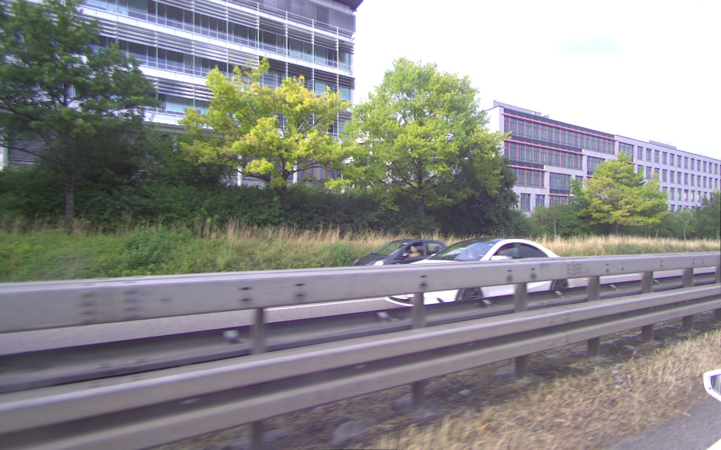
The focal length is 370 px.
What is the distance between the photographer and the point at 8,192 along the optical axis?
1596 centimetres

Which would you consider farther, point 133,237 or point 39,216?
point 39,216

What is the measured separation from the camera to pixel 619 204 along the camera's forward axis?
40.1 meters

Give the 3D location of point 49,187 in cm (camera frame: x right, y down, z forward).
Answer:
(-1555, -191, 1829)

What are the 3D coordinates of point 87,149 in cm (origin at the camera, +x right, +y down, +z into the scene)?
(-1207, -328, 1617)

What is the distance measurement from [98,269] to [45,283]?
4.52 feet

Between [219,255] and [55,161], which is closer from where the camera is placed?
[219,255]

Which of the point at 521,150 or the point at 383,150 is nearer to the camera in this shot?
the point at 383,150

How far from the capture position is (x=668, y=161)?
78.3 metres

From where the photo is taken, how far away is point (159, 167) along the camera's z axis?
923 inches

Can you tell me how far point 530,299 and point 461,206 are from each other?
29.0m

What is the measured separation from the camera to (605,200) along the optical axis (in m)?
42.9

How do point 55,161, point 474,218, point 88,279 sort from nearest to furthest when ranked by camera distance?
1. point 88,279
2. point 55,161
3. point 474,218

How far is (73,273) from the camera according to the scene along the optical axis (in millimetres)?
11676

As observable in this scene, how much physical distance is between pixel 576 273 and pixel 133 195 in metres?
21.5

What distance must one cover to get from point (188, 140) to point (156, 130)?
81.8 inches

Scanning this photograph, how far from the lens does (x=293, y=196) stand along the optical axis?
24.1 m

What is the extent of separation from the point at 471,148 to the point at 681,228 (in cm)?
5348

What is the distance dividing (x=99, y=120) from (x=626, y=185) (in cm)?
4622

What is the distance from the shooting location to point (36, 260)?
38.3 ft

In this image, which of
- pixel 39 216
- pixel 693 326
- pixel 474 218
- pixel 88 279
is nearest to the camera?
pixel 693 326

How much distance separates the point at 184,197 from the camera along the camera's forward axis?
2042 cm

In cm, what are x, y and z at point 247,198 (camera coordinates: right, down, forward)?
(-683, -165, 2179)
